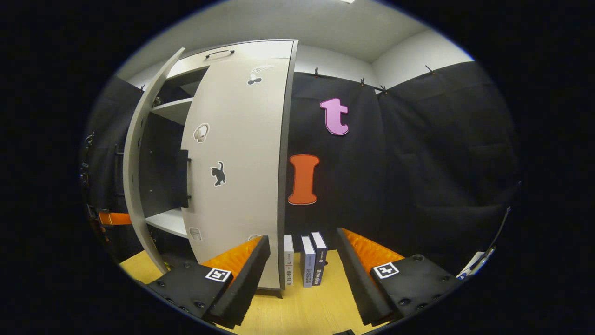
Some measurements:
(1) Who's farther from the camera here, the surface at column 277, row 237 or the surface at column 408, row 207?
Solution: surface at column 408, row 207
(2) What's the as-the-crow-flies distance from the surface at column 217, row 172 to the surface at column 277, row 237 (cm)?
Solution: 22
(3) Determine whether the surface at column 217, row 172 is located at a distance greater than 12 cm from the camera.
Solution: Yep
